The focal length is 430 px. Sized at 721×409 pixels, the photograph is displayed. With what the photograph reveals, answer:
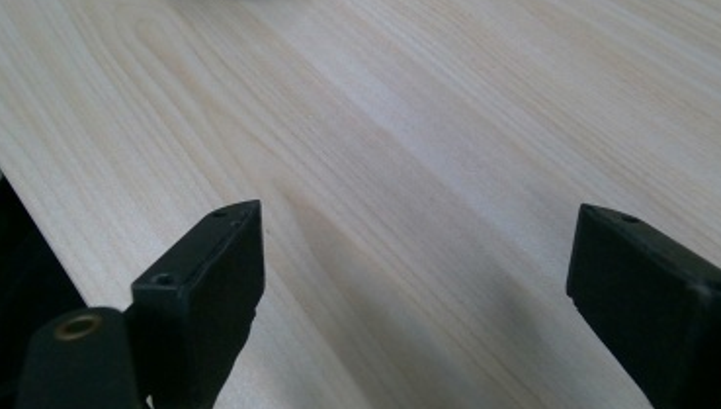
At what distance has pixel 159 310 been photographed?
63 mm

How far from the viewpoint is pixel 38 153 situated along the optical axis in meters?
0.155

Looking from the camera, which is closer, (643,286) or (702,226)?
(643,286)

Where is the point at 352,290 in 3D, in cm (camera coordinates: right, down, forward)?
(-0.2, 2.6, 12.8)

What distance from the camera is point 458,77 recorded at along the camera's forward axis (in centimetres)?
14.8

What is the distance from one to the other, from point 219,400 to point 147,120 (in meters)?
0.099

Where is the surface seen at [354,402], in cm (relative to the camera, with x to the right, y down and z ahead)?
(-0.1, 5.4, 11.7)

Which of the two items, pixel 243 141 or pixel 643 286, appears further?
pixel 243 141

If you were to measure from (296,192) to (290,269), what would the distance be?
25 mm

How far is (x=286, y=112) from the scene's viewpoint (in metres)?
0.151

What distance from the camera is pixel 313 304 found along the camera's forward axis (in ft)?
0.418

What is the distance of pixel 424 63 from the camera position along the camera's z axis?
152mm

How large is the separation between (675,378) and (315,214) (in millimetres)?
99

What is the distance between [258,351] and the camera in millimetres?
125

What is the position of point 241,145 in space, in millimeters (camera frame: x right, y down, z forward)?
(-41, -20, 148)

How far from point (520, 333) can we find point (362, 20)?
123mm

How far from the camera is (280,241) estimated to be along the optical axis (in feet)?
0.443

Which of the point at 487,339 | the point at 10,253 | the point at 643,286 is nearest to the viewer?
the point at 643,286

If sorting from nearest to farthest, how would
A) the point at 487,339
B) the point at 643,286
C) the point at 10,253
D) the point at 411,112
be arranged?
the point at 643,286 < the point at 487,339 < the point at 411,112 < the point at 10,253

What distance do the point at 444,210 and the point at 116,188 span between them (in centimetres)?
11.1

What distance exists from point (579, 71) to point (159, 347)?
14.9cm

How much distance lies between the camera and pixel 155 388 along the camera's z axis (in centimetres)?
6.7

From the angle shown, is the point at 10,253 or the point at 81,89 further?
the point at 10,253
